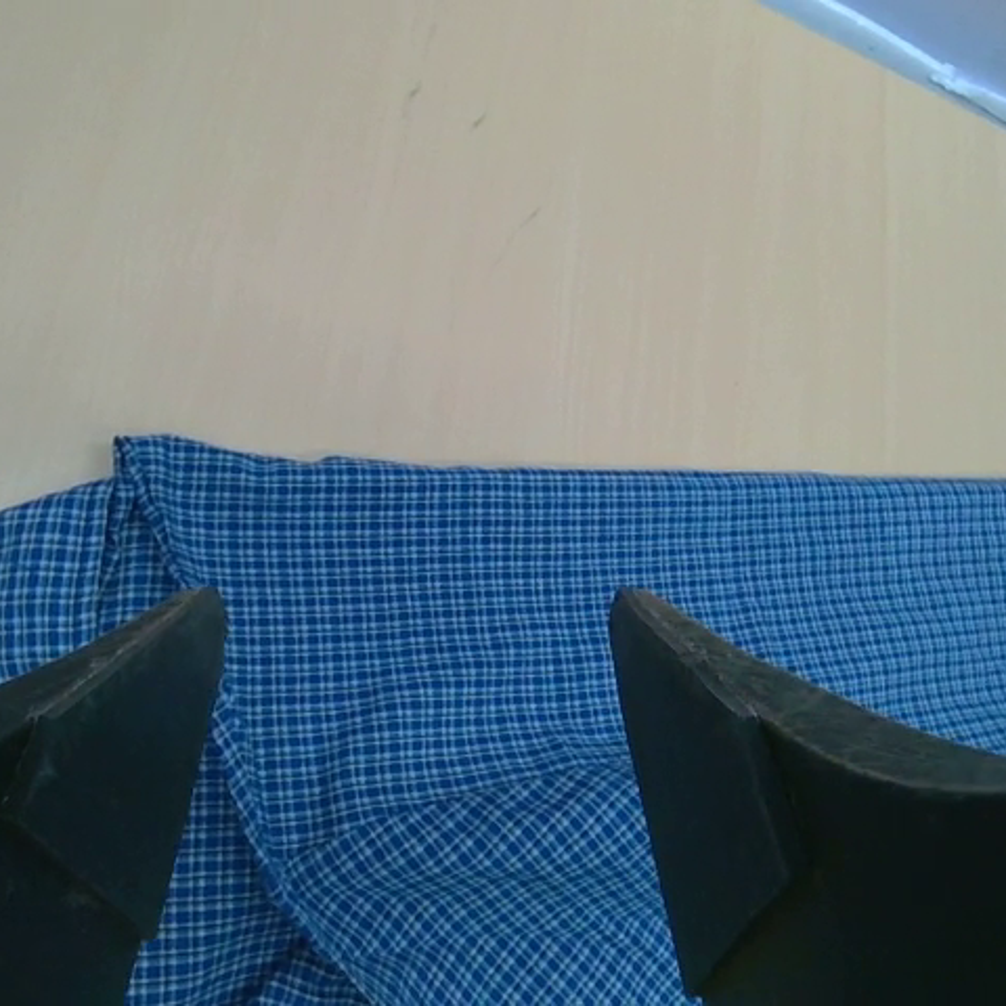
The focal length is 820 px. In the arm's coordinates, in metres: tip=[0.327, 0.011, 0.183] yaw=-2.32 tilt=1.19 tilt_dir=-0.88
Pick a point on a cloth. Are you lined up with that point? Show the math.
Cloth: at (416, 828)
Where the gripper would land, going straight down: (291, 676)
Offset right in the image ≈ 0.045 m
Offset up in the image ≈ -0.053 m
Image right, in the arm's axes = (cos(yaw), sin(yaw)) = (cos(-2.32), sin(-2.32)) = (-0.681, -0.732)
Image up, in the arm's axes = (-sin(yaw), cos(yaw)) = (0.732, -0.681)
Move = offset right × image right + offset up × image up = 0.045 × (-0.681, -0.732) + (-0.053) × (0.732, -0.681) = (-0.069, 0.003) m
Goal = tip + move = (0.327, 0.011) + (-0.069, 0.003) = (0.258, 0.014) m
Length of the move = √((-0.069)² + 0.003²) = 0.069 m
Lined up (within 0.02 m)? 0.069 ≥ 0.02, so no
